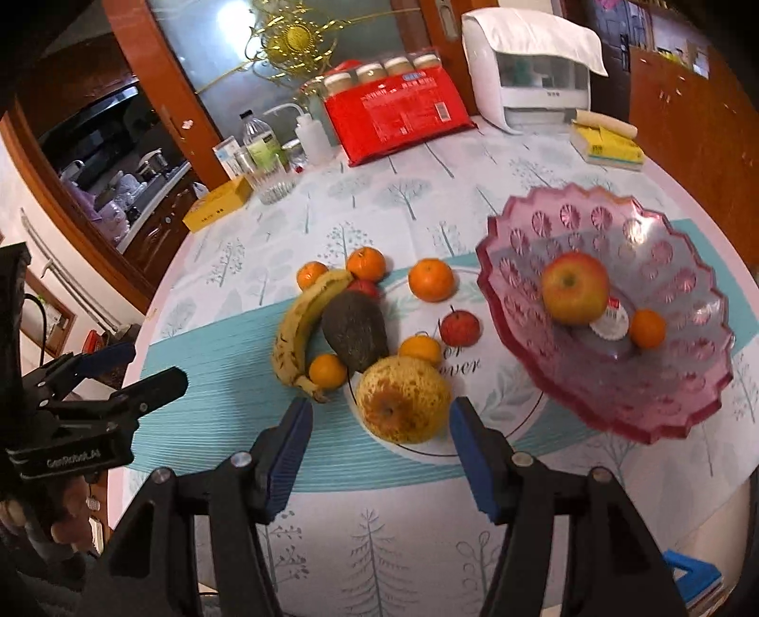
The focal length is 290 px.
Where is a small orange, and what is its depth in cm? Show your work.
Pixel: (430, 279)
Opposite edges: (408, 284), (454, 276)
Span in the image = sqrt((454 - 408)^2 + (284 - 276)^2) = 47 px
Actual span ≈ 4.6 cm
Depth = focal length * actual span / span in the image = 290 * 4.6 / 47 = 28.4 cm
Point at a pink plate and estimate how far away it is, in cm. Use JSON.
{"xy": [625, 388], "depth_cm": 17.1}
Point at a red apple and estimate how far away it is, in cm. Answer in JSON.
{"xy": [575, 281], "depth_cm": 19.7}
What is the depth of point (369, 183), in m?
0.469
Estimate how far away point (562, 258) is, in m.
0.211
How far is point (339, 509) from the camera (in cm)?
20.7
